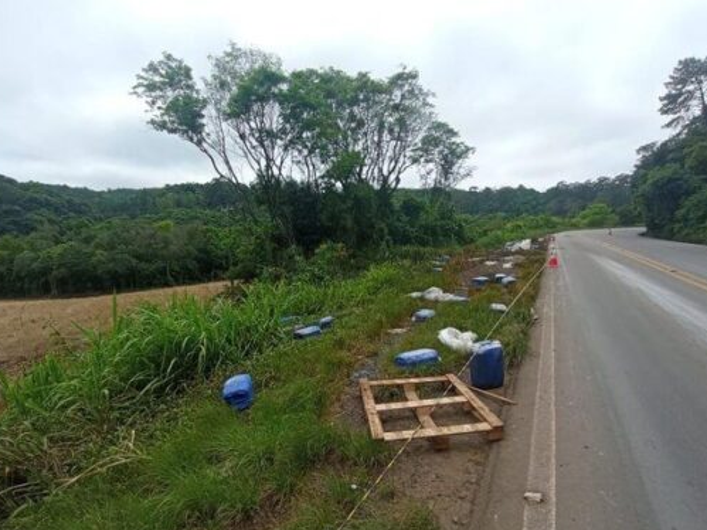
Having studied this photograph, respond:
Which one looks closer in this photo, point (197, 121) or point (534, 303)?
point (534, 303)

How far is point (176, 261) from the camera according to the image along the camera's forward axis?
44.4 meters

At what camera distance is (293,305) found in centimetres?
1018

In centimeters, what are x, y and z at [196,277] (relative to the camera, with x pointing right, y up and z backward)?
(-1650, -124, -4567)

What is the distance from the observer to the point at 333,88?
2526 centimetres

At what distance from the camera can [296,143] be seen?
77.1 feet

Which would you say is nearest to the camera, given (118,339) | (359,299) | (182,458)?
(182,458)

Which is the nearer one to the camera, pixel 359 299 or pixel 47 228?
pixel 359 299

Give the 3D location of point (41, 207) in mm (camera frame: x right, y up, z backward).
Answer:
(-52914, 9765, -72894)

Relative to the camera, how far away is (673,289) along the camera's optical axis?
29.5 ft

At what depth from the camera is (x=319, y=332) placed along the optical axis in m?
7.32

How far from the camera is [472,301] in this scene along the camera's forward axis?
319 inches

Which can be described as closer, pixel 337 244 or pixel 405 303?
pixel 405 303

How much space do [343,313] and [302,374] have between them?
4063mm

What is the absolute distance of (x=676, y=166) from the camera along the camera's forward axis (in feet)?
116

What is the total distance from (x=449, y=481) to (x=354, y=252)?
74.9 feet

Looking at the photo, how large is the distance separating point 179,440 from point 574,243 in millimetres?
29497

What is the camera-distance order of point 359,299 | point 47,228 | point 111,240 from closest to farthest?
point 359,299
point 111,240
point 47,228

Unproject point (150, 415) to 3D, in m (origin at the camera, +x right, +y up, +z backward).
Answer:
(-2.13, -1.58, -4.57)

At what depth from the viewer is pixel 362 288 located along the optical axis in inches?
465

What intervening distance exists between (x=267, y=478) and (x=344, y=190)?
24.4 metres

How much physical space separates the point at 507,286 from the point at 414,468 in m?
8.00

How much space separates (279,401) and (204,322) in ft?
8.31
